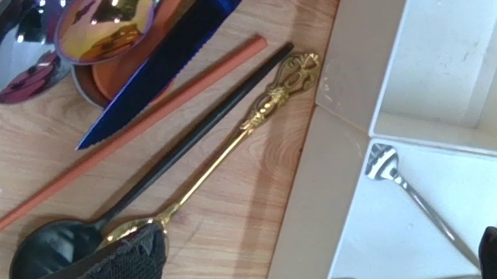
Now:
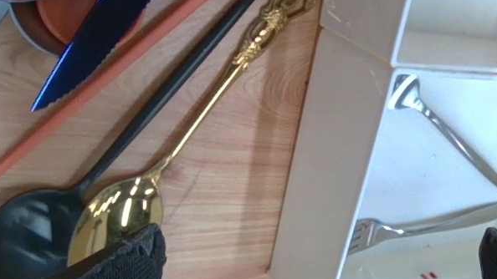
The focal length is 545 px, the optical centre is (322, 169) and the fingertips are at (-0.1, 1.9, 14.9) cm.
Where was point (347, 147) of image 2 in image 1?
[331, 204]
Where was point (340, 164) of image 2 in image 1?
[324, 218]
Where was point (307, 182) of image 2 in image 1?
[294, 236]
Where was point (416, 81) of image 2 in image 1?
[395, 155]
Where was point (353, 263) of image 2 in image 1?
out of view
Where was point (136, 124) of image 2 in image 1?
[154, 172]
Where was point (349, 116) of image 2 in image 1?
[332, 178]
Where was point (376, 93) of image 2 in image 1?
[356, 159]
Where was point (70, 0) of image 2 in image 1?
[118, 66]
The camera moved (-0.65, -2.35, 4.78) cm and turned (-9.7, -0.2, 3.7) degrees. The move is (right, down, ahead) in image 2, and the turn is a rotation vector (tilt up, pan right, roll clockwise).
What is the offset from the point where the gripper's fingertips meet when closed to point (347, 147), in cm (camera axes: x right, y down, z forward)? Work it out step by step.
Match in image 1: (331, 204)
Lens distortion: small
With the camera's turn undone = (331, 204) rotated by (9.7, 0.2, -3.7) degrees = (332, 111)
Disparity in y = 111 − 147 = -36 px
Pixels from centre = 111 − 169 = -58 px
Depth = (focal length × move down − pixels from centre × move ahead) ÷ disparity = (545 × (-2.35) − (-58) × 4.78) ÷ (-36) = (-1280.75 − (-277.24)) ÷ (-36) = -1003.51 ÷ (-36) = 27.9 cm
Right of the camera = (x − centre x) × depth ÷ focal length = (347 − 322) × 27.9 ÷ 545 = 1.3 cm
Down from the camera = (y − centre y) × depth ÷ focal length = (147 − 169) × 27.9 ÷ 545 = -1.1 cm
Offset = (right, down, depth) − fingertips = (1.3, -1.1, 27.9) − (-0.1, 1.9, 14.9) = (1.4, -3.0, 13.0) cm
Would closing now pinch that exact spot? no
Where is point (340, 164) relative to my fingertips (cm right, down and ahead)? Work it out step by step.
Match in image 1: (324, 218)
Lens distortion: small
With the camera's turn undone = (324, 218) rotated by (9.7, 0.2, -3.7) degrees = (326, 125)
Disparity in y = 125 − 164 = -39 px
Pixels from centre = 125 − 169 = -44 px
Depth = (focal length × move down − pixels from centre × move ahead) ÷ disparity = (545 × (-2.35) − (-44) × 4.78) ÷ (-39) = (-1280.75 − (-210.32)) ÷ (-39) = -1070.43 ÷ (-39) = 27.4 cm
Right of the camera = (x − centre x) × depth ÷ focal length = (340 − 322) × 27.4 ÷ 545 = 0.9 cm
Down from the camera = (y − centre y) × depth ÷ focal length = (164 − 169) × 27.4 ÷ 545 = -0.3 cm
Offset = (right, down, depth) − fingertips = (0.9, -0.3, 27.4) − (-0.1, 1.9, 14.9) = (1.0, -2.2, 12.5) cm
Would closing now pinch that exact spot? no
